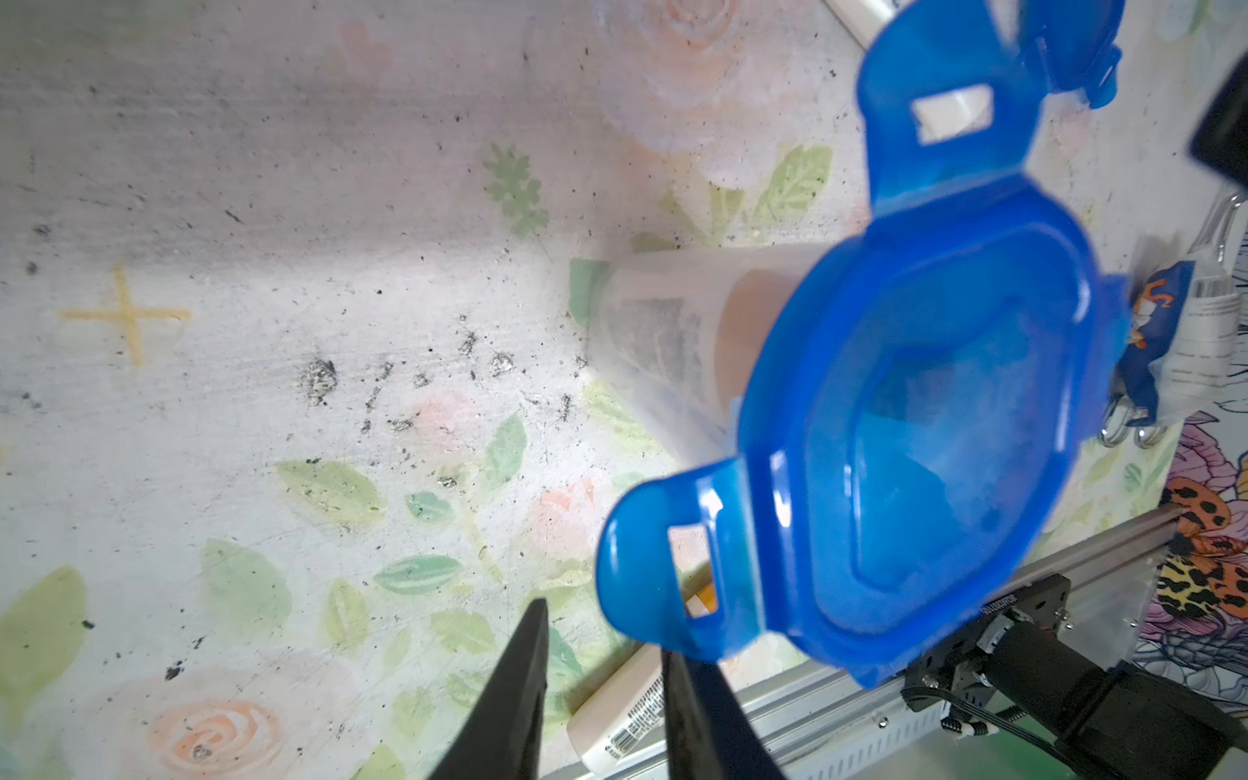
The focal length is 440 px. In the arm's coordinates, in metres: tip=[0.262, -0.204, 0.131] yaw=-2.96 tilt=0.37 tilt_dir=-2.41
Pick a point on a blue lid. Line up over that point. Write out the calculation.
Blue lid: at (955, 320)
Where the gripper would land: (528, 421)
Offset right in the image ≈ 0.055 m
Offset up in the image ≈ 0.062 m
Image right, in the arm's axes = (cos(yaw), sin(yaw)) = (cos(-2.96), sin(-2.96)) = (-0.984, -0.181)
Image up, in the arm's axes = (-sin(yaw), cos(yaw)) = (0.181, -0.984)
Move = offset right × image right + offset up × image up = 0.055 × (-0.984, -0.181) + 0.062 × (0.181, -0.984) = (-0.043, -0.071) m
Goal = tip + move = (0.262, -0.204) + (-0.043, -0.071) = (0.219, -0.275) m
Length of the move = √((-0.043)² + (-0.071)²) = 0.083 m
Lined up before moving (within 0.02 m)? 0.083 ≥ 0.02, so no
